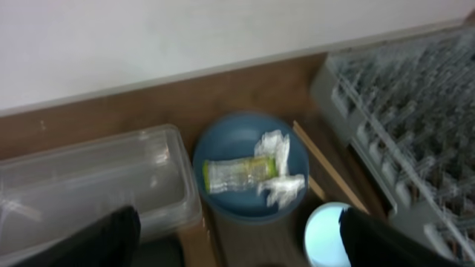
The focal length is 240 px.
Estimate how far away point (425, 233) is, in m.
0.374
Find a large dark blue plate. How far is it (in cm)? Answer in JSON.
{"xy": [228, 141], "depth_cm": 47.8}
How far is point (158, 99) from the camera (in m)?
0.535
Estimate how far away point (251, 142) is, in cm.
48.3
